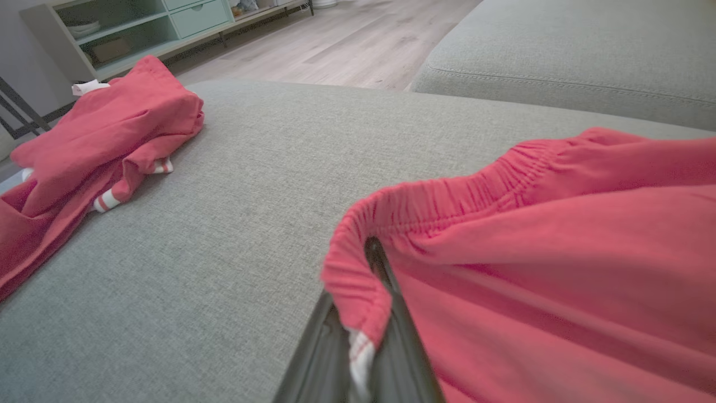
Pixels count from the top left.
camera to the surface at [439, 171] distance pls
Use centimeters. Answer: 18.1 centimeters
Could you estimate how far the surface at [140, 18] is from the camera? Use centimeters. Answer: 153.7 centimeters
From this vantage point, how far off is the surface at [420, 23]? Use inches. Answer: 74.8 inches
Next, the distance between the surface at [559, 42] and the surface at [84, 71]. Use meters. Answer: 2.125 meters
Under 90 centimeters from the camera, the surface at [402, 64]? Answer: no
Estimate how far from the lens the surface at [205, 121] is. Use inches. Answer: 11.6 inches
